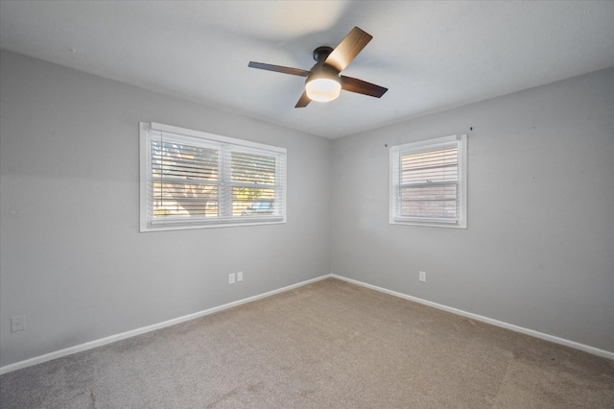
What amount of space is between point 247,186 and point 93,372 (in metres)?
2.30

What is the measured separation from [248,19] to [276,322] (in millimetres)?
2782

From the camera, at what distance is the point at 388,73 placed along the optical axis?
7.72 feet

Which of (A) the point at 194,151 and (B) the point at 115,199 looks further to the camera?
(A) the point at 194,151

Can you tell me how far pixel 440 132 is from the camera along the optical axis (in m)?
3.25

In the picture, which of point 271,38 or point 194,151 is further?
point 194,151

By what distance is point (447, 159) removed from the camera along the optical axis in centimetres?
322

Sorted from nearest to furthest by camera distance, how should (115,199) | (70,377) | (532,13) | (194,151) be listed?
(532,13)
(70,377)
(115,199)
(194,151)

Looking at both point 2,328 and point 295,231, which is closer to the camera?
point 2,328

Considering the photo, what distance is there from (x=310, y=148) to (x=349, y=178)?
82cm

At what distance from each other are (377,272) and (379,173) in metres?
1.51

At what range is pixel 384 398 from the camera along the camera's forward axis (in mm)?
1734

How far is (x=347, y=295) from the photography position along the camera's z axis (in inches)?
145

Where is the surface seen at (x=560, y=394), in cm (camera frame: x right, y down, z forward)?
(176, 131, 178)

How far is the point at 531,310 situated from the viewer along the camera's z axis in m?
2.60

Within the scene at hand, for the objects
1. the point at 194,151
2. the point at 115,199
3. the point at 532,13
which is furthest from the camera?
the point at 194,151

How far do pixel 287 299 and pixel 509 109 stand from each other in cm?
345

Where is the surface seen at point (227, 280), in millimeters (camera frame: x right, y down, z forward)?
(-1004, 967, 3252)

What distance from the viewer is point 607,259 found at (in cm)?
224

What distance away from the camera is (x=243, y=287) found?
11.2 ft

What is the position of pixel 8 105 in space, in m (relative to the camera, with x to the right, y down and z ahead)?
(-2.34, -0.78, 2.01)

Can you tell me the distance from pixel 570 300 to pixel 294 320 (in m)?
2.69

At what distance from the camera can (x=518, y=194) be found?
268cm
